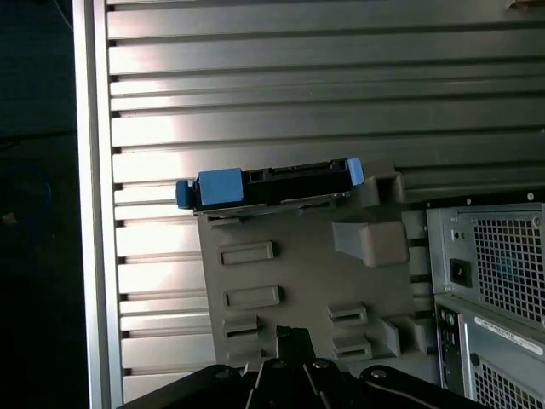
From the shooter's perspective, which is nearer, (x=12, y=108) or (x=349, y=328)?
(x=349, y=328)

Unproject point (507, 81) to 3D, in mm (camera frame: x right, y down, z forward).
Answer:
(264, -144, 376)

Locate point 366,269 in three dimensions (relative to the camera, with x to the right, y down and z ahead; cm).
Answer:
(10.0, 6.5, 36.0)

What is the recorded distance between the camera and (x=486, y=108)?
374 millimetres

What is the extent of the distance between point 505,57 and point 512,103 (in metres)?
0.053

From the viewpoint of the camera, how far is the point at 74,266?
1141 mm

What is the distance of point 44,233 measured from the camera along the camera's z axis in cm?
114.4

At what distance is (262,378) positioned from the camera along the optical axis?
0.100 m

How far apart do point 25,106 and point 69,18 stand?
34.7cm

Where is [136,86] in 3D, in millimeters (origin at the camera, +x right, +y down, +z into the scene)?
(-149, -134, 366)

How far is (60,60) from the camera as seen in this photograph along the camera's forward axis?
45.75 inches

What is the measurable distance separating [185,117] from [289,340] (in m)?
0.290

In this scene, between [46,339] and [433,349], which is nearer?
[433,349]

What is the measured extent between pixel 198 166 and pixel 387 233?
22.0cm

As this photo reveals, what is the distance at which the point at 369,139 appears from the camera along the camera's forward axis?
14.58 inches

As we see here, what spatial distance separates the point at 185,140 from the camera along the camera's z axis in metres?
0.365

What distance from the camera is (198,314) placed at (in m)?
0.360

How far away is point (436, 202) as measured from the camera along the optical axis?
338 millimetres

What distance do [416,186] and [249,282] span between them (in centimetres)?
21.2

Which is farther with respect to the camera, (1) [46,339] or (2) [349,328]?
(1) [46,339]

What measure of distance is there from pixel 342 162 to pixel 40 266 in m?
1.271
